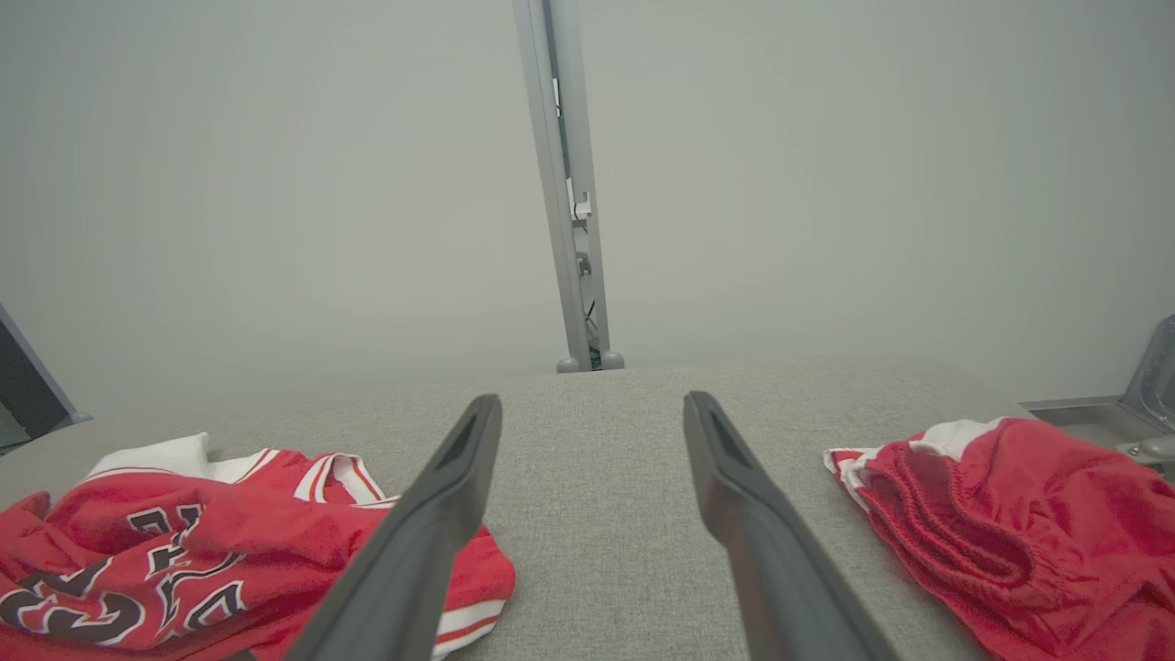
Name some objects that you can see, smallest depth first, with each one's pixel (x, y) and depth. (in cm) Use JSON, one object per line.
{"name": "red jersey", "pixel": [1046, 543], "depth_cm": 19.5}
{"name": "red jersey", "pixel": [163, 551], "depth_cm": 24.0}
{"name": "gray metal post", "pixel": [534, 50], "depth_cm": 57.6}
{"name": "gray metal post", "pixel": [581, 167], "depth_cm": 64.4}

